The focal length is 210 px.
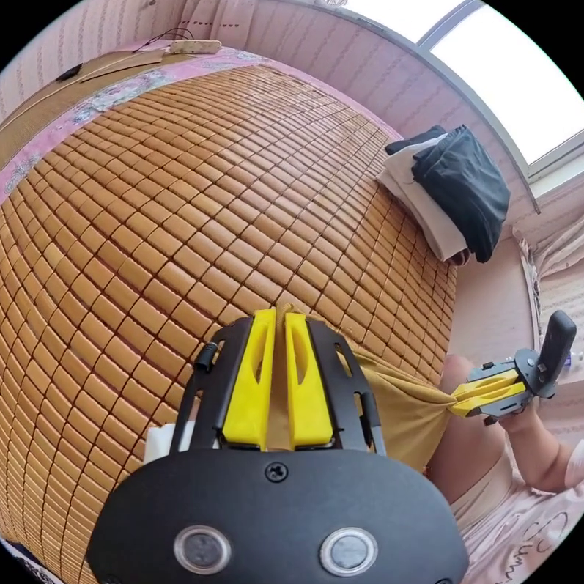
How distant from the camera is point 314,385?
7.6cm

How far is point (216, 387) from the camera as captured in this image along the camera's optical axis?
0.229ft

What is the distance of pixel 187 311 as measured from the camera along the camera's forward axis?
190 millimetres

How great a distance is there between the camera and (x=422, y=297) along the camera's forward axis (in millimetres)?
330

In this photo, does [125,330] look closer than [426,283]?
Yes

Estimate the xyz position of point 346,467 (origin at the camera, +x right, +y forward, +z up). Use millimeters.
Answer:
(15, 42, -47)

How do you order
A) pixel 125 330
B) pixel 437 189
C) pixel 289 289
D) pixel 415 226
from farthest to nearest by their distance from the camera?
pixel 415 226 > pixel 437 189 > pixel 289 289 > pixel 125 330

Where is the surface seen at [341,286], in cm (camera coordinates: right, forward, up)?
(6.4, 26.5, 0.8)

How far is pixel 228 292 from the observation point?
0.21 meters

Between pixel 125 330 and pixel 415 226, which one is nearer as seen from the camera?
pixel 125 330

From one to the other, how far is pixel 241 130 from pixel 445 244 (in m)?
0.44

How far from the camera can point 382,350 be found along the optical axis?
260 mm

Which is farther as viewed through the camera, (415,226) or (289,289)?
(415,226)

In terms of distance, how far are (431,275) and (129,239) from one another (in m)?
0.49

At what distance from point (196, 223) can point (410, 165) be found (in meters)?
0.38

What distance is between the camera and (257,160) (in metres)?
0.29

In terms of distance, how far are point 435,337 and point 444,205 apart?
247 millimetres

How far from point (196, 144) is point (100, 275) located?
24.0cm

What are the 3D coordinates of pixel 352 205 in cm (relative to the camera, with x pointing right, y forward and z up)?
(10.1, 32.6, 14.6)

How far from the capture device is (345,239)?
29.3 centimetres

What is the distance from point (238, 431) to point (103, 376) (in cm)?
18.8

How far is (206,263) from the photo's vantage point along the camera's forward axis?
0.691ft

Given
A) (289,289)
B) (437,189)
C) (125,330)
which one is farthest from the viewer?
(437,189)
